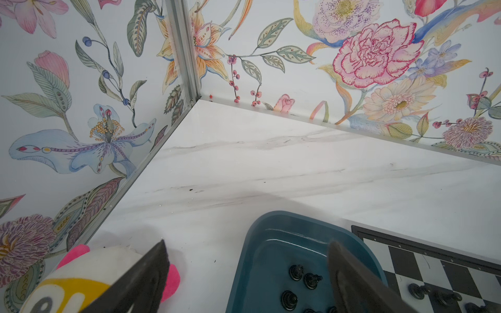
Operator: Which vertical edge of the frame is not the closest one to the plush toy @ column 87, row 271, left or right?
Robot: right
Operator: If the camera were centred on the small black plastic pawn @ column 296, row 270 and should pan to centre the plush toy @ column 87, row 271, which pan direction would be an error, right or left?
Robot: right
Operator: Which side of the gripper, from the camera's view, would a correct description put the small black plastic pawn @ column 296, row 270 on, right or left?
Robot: right
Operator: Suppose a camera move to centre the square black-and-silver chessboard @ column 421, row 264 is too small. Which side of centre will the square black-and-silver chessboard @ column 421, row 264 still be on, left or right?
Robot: right
